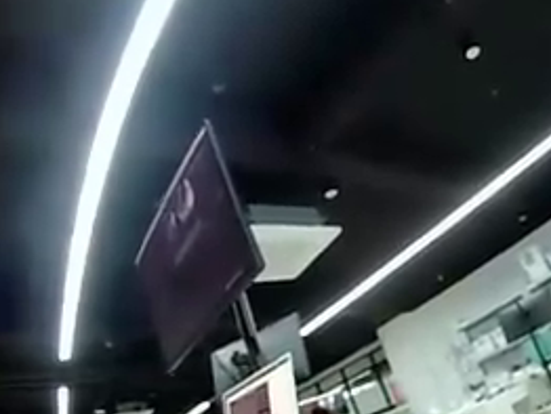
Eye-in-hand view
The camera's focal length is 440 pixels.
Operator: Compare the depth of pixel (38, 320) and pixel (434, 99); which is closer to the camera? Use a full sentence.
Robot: Between pixel (38, 320) and pixel (434, 99), the lens is nearest to pixel (434, 99).
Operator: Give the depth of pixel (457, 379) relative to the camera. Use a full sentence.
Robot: The image puts pixel (457, 379) at a depth of 4.65 meters.
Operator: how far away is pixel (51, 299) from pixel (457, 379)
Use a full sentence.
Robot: Taking depth into account, pixel (457, 379) and pixel (51, 299) are 4.59 meters apart.
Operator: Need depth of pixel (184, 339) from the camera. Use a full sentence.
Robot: From the viewpoint of this photo, pixel (184, 339) is 1.06 meters away.
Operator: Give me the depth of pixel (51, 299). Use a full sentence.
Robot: From where the picture was taken, pixel (51, 299) is about 3.99 meters away.
